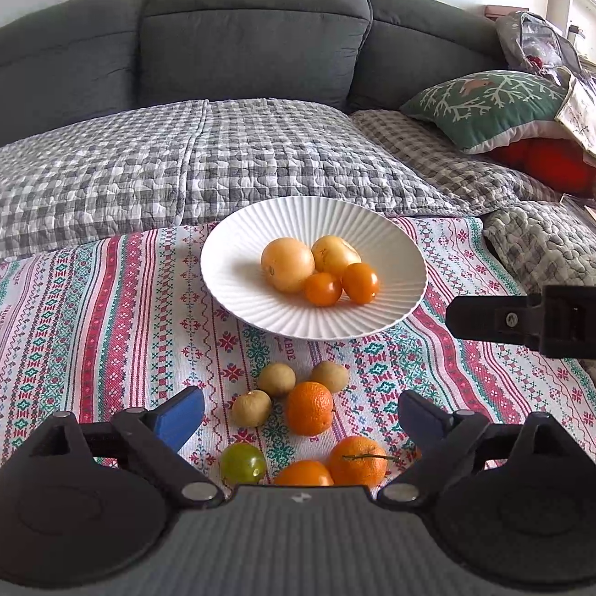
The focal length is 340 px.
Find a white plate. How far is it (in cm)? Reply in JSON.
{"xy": [228, 284], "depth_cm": 28.7}
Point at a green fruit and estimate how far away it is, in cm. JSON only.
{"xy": [243, 463], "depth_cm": 18.8}
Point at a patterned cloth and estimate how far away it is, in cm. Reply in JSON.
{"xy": [81, 320], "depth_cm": 27.1}
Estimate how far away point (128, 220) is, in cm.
35.3
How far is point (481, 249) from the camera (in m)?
0.400
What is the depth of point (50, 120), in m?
0.589
